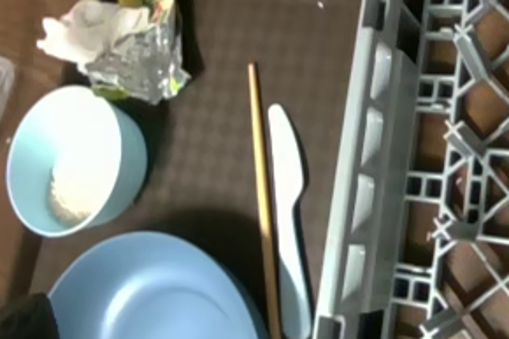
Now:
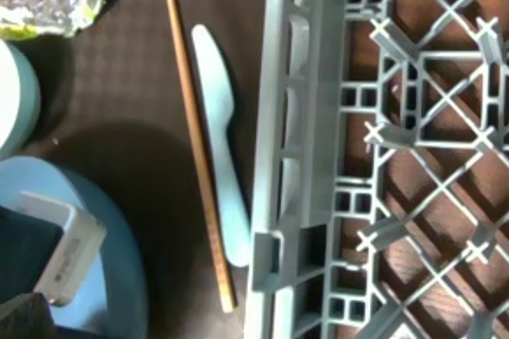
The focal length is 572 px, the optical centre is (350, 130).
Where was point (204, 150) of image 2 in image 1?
[271, 224]
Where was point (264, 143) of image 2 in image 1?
[334, 229]
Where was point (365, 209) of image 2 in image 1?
[423, 298]
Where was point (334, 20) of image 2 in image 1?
[405, 111]
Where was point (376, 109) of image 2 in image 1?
[440, 200]
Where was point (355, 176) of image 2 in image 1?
[415, 264]
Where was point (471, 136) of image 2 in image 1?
out of view
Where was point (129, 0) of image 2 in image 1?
[213, 76]
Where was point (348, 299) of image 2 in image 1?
out of view
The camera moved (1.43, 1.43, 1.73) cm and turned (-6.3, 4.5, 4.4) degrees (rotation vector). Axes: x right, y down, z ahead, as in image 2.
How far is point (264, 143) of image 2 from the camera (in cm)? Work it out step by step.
In image 1: (334, 229)
Lens distortion: small
Without the rotation = (334, 229) rotated by (6.3, -4.5, -4.4) degrees = (295, 168)
Disparity in x = 295 − 264 = 31 px
Pixels from centre = 295 − 350 = -55 px
Depth = (focal length × move right − pixels from centre × move ahead) ÷ disparity = (572 × 1.43 − (-55) × 1.73) ÷ 31 = (817.96 − (-95.15)) ÷ 31 = 913.11 ÷ 31 = 29.5 cm
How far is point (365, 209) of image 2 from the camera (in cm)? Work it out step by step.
In image 1: (423, 298)
Lens distortion: small
Without the rotation = (423, 298) rotated by (6.3, -4.5, -4.4) degrees = (386, 226)
Disparity in x = 386 − 365 = 21 px
Pixels from centre = 386 − 350 = 36 px
Depth = (focal length × move right − pixels from centre × move ahead) ÷ disparity = (572 × 1.43 − 36 × 1.73) ÷ 21 = (817.96 − 62.28) ÷ 21 = 755.68 ÷ 21 = 36.0 cm
